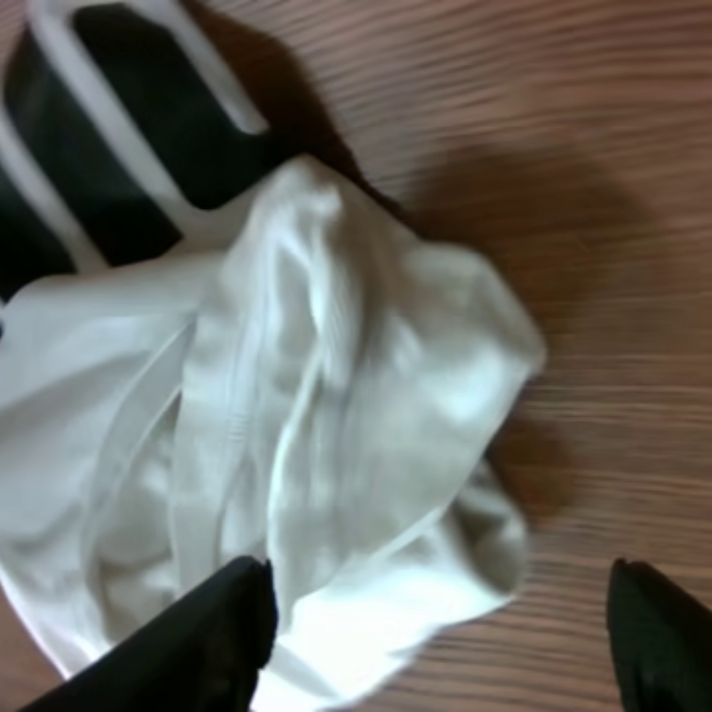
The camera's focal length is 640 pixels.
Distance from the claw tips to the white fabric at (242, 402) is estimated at 3.5 inches.
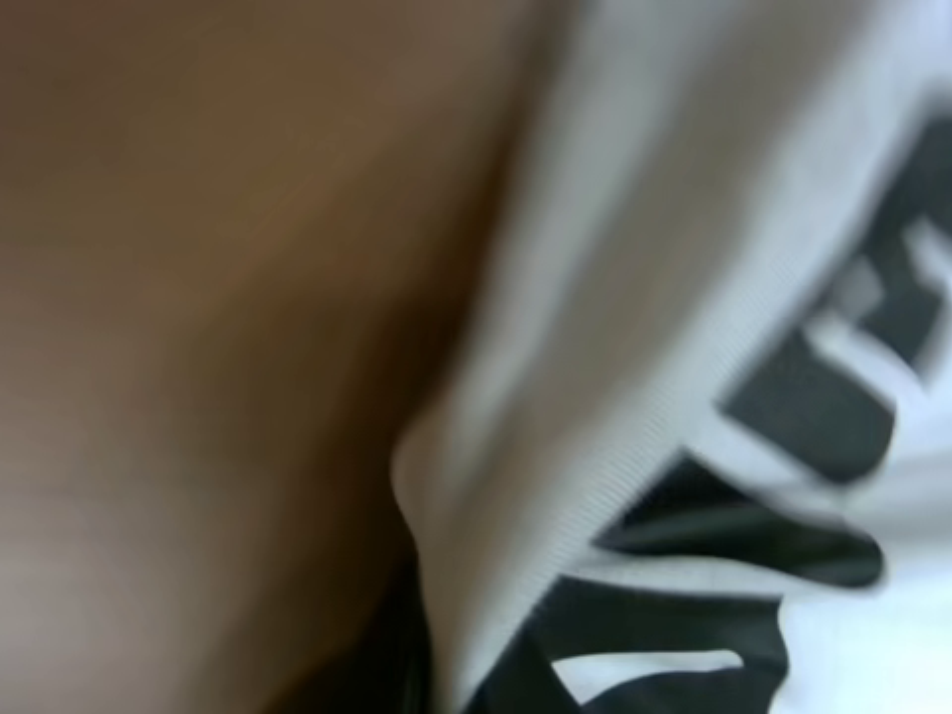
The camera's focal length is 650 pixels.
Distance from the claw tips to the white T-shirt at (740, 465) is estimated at 2.6 inches.
